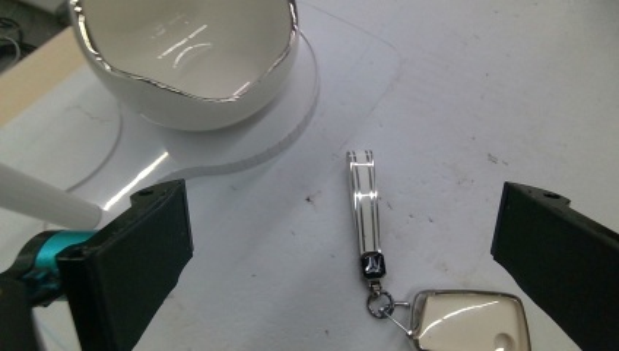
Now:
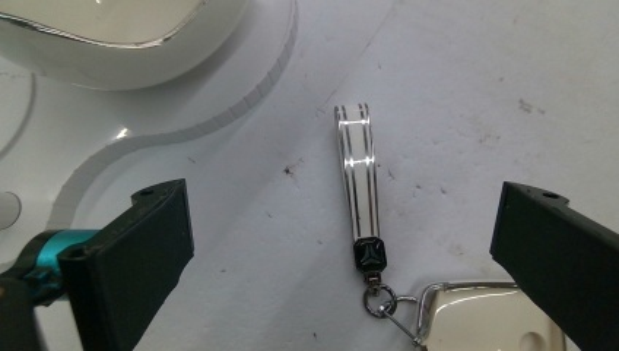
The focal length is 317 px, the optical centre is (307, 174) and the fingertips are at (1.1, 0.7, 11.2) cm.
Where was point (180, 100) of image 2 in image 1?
[229, 142]
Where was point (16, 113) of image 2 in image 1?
[107, 144]
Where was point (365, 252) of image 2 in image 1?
[368, 263]
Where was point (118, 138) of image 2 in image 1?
[181, 167]
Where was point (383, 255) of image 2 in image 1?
[383, 266]
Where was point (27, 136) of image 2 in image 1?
[112, 161]
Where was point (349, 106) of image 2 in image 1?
[358, 151]
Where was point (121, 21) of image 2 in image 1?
[192, 84]
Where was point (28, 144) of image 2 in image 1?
[113, 167]
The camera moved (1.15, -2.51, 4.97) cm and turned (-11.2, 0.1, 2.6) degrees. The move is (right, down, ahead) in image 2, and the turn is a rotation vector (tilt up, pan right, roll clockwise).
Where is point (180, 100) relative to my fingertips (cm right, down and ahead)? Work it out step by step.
Same point in image 1: (229, 142)
Lens distortion: small
Without the rotation = (229, 142) rotated by (11.2, -0.1, -2.6) degrees = (222, 81)
Parallax in x = 222 - 180 = 42 px
Pixels from centre = 222 - 307 = -85 px
Depth = (focal length * move right - pixels from centre * move ahead) / parallax = (317 * 1.15 - (-85) * 4.97) / 42 = (364.55 - (-422.45)) / 42 = 787 / 42 = 18.7 cm
Right of the camera = (x - centre x) * depth / focal length = (180 - 307) * 18.7 / 317 = -7.5 cm
Down from the camera = (y - centre y) * depth / focal length = (100 - 174) * 18.7 / 317 = -4.4 cm
From the fingertips = (right, down, depth) - fingertips = (-7.5, -4.4, 18.7) - (1.1, 0.7, 11.2) = (-8.6, -5.1, 7.5) cm
Between the fingers? no
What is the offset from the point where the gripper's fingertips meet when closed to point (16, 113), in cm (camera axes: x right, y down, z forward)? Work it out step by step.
Same point in image 1: (107, 144)
Lens distortion: small
Without the rotation = (107, 144) rotated by (11.2, -0.1, -2.6) degrees = (96, 89)
Parallax in x = 96 - 16 = 80 px
Pixels from centre = 96 - 307 = -211 px
Depth = (focal length * move right - pixels from centre * move ahead) / parallax = (317 * 1.15 - (-211) * 4.97) / 80 = (364.55 - (-1048.67)) / 80 = 1413.22 / 80 = 17.7 cm
Right of the camera: about -16.4 cm
Down from the camera: about -3.5 cm
From the fingertips = (right, down, depth) - fingertips = (-16.4, -3.5, 17.7) - (1.1, 0.7, 11.2) = (-17.5, -4.2, 6.5) cm
Between the fingers? no
